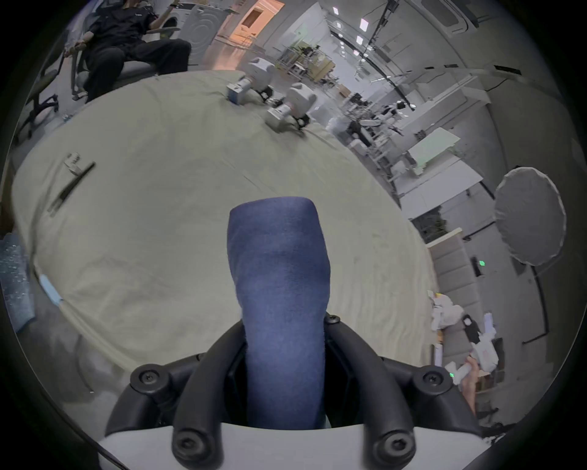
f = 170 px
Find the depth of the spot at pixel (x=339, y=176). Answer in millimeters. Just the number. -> 644
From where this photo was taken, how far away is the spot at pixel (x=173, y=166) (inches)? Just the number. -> 9.7
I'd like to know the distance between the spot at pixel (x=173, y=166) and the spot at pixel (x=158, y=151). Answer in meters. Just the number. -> 0.052
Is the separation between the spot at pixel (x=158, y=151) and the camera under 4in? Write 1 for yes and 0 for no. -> 0
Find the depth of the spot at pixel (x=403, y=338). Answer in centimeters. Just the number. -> 46.7
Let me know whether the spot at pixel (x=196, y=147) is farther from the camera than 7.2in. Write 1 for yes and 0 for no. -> 1
